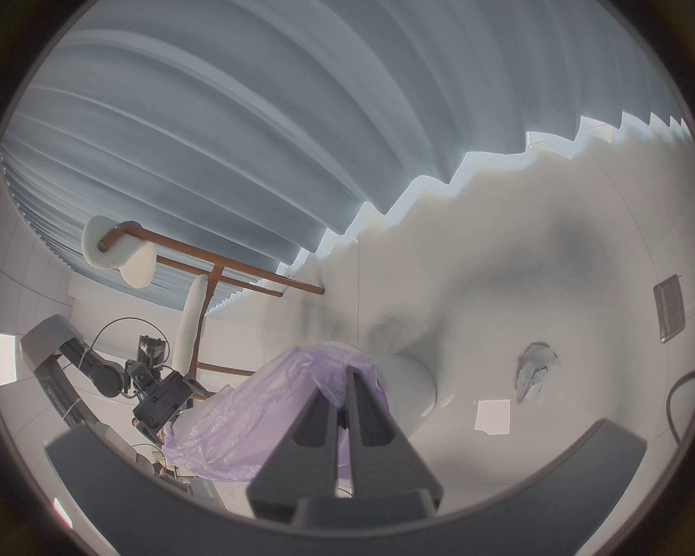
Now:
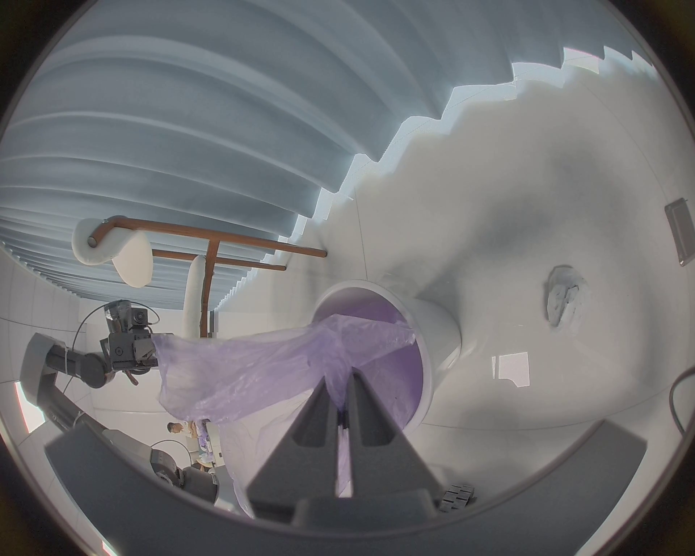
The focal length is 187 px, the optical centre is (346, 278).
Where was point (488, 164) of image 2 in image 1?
[486, 234]
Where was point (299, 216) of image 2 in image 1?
[302, 249]
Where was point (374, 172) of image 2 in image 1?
[380, 223]
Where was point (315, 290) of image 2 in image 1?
[308, 320]
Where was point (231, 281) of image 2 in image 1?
[226, 292]
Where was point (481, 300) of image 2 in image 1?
[460, 362]
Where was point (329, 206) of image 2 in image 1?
[332, 245]
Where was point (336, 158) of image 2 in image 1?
[345, 203]
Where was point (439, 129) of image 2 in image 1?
[446, 192]
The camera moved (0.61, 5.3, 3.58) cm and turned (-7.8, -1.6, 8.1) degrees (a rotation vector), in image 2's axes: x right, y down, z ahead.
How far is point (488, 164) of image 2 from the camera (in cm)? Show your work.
Match in image 1: (486, 234)
Lens distortion: too large to triangulate
Depth by eye ≈ 31.4 cm
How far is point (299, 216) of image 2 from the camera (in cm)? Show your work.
Match in image 1: (302, 249)
Lens distortion: small
Without the rotation = (302, 249) rotated by (7.8, 1.6, -8.1) degrees = (301, 229)
Shift in y = 229 − 216 = 13 px
Pixels from centre = 229 − 278 = -49 px
Depth = (focal length × move down − pixels from centre × move ahead) / shift = (187 × 5.3 − (-49) × 3.58) / 13 = (991.1 − (-175.42)) / 13 = 1166.52 / 13 = 89.7 cm
